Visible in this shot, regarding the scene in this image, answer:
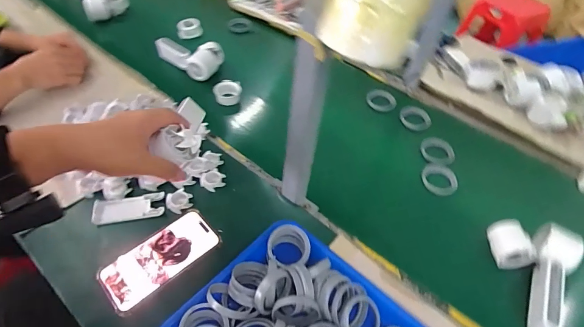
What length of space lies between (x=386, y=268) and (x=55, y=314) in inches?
19.66

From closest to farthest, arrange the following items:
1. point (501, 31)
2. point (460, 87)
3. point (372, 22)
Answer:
point (372, 22) → point (460, 87) → point (501, 31)

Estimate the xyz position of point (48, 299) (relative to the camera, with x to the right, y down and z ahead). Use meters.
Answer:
(-0.365, 0.204, 0.528)

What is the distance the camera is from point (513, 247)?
1.822 ft

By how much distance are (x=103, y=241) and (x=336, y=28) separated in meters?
0.51

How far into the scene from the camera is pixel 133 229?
603 millimetres

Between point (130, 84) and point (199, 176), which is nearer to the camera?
point (199, 176)

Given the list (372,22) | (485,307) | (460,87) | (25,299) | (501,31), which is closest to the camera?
(372,22)

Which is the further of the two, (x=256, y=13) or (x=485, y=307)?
(x=256, y=13)

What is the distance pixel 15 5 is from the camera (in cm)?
109.9

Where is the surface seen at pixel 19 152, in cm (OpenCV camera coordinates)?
(-27.5, -1.1, 35.4)

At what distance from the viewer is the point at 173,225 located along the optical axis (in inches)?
21.72

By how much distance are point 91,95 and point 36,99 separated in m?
0.10

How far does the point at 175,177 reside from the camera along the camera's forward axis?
1.433 feet

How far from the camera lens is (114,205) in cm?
58.0

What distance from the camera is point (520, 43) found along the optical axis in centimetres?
233.1

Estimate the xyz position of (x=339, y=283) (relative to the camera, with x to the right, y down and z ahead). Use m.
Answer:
(0.062, 0.158, 0.472)

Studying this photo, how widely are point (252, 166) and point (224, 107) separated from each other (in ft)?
0.66

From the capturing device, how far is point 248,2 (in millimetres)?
1149

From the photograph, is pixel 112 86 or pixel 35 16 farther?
pixel 35 16

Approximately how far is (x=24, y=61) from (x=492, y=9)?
7.428ft

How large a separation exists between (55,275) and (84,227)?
8.2 centimetres

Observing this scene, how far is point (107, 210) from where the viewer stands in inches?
22.45
